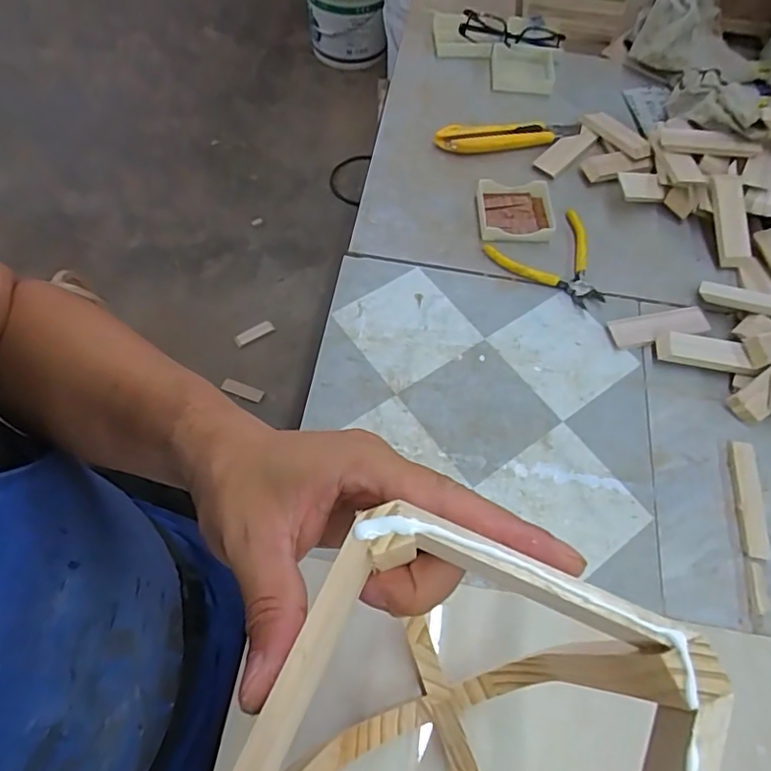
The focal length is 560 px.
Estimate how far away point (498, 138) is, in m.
0.63
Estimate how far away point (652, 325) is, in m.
0.53
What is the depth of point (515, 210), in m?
0.59
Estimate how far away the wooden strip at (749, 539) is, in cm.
46.2
